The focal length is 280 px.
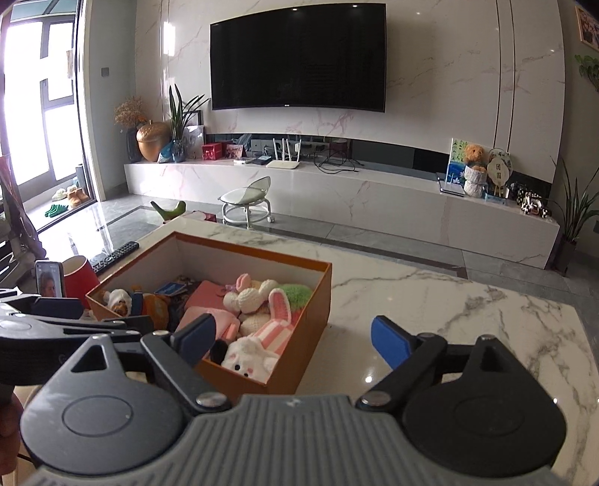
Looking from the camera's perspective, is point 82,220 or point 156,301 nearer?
point 156,301

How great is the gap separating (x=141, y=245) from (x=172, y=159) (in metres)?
1.645

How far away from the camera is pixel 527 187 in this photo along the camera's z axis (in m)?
1.291

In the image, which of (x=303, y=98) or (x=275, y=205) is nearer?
(x=303, y=98)

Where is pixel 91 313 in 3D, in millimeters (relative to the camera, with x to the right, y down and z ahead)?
(-378, 113, 411)

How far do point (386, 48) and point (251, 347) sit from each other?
1.620 m

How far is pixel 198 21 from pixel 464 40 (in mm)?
1915

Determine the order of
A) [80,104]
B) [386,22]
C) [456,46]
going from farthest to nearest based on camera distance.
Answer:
[80,104] > [386,22] > [456,46]

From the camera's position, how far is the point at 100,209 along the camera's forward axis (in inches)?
82.69

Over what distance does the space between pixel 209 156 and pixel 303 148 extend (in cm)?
75.5

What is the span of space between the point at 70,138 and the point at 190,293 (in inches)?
152.71

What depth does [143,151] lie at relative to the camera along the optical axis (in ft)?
6.745

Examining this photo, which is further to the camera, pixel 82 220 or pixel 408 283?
pixel 82 220

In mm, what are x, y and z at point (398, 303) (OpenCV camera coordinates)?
(189, 94, 488)

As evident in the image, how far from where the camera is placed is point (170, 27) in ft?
5.411

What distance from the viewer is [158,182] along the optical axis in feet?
6.989

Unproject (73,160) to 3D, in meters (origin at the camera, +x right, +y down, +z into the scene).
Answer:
(-3.022, -1.242, 2.777)

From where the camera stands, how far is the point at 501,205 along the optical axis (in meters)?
1.266

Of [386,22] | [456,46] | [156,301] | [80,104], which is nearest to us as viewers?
[156,301]

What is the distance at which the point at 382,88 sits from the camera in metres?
1.323

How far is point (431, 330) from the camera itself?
424 millimetres

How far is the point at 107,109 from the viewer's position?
6.479 feet

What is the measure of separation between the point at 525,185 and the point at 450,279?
4.707 ft
